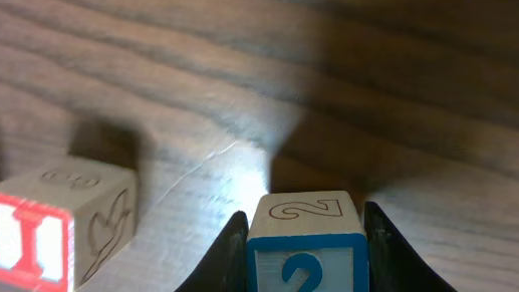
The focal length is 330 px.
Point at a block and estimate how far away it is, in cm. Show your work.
Position in the image: (306, 245)
Edge pixels: (246, 245), (366, 245)
Span in the image = 366 − 246 = 120 px
Real span ≈ 2.8 cm
Distance from the camera = focal length × real span ÷ span in the image = 330 × 2.8 ÷ 120 = 7.7 cm
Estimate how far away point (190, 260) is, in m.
0.123
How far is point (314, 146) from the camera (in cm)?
10.6
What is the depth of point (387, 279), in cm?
6.3
